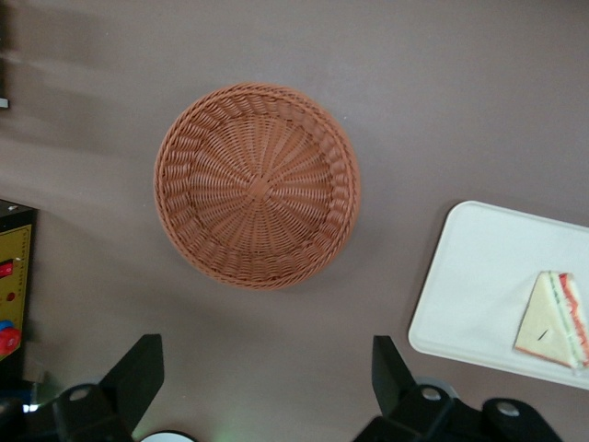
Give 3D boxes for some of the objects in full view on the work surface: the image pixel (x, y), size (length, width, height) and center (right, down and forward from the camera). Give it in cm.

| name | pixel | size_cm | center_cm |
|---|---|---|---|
| brown wicker basket | [257, 186] | [28.3, 28.1, 6.0] | [-5.4, -4.6, 52.9] |

